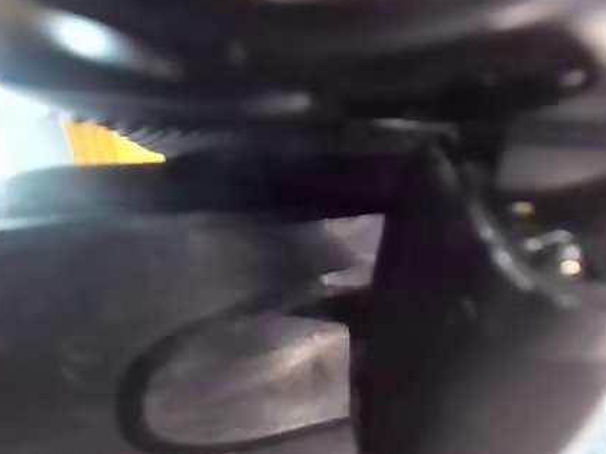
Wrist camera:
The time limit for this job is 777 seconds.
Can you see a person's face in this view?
No, none is visible.
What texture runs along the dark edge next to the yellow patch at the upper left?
It has a row of small ridges, like teeth.
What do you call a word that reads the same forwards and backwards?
A palindrome
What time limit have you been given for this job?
The time limit is 777 seconds.
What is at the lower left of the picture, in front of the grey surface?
It is a thin, dark, curved loop that looks like a cable or cord.
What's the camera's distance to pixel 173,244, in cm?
About 6.9 cm.
